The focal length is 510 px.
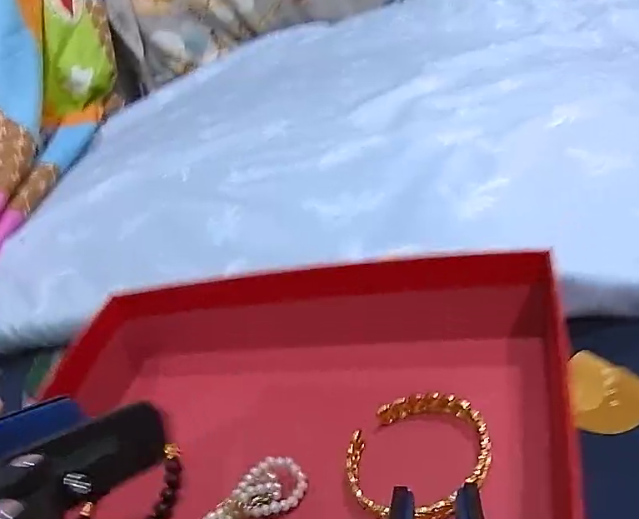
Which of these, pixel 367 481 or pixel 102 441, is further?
pixel 367 481

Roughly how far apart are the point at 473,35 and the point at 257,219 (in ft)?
1.733

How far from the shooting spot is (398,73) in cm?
56.8

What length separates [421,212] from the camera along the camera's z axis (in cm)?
28.4

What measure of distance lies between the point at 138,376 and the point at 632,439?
0.862ft

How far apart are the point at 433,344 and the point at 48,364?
280 millimetres

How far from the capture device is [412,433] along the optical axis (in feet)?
0.651

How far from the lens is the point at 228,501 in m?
0.183

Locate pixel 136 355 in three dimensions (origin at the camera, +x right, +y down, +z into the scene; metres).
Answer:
(-0.113, 0.052, 0.297)

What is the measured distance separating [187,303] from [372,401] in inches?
4.46

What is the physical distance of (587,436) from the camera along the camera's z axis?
0.169 m

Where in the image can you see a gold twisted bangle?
(422, 455)

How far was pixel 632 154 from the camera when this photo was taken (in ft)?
0.968

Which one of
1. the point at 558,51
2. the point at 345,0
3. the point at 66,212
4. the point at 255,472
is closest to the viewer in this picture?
the point at 255,472

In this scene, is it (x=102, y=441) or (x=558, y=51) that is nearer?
(x=102, y=441)

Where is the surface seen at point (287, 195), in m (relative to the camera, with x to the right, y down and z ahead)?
(-0.023, -0.044, 0.351)

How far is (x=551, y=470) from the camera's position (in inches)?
6.35

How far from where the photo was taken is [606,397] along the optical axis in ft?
0.588
